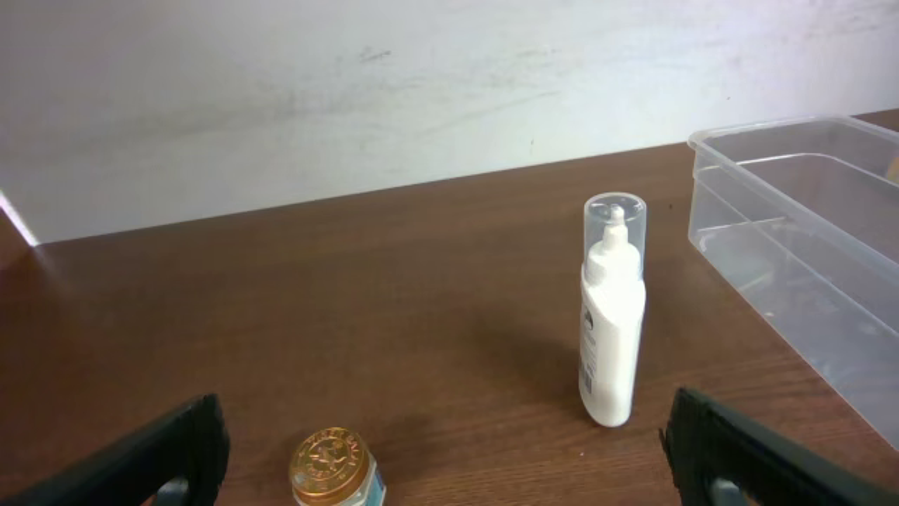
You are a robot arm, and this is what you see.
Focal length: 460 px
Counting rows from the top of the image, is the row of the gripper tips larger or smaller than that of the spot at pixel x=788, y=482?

Smaller.

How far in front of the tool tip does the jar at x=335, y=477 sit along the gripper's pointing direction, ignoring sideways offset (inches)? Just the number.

3.0

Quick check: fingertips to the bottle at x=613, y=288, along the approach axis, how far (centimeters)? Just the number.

12.5

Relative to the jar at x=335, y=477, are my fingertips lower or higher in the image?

Higher.

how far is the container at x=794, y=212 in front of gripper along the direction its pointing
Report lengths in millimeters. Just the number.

186

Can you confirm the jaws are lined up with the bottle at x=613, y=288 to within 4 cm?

No.

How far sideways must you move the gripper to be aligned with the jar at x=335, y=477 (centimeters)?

5.5 to the left

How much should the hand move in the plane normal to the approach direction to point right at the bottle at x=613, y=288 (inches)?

3.2 to the right, 1.7 down

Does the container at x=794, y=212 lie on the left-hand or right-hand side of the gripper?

right

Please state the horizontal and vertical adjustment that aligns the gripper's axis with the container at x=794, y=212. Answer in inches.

8.2 to the right, 1.0 down

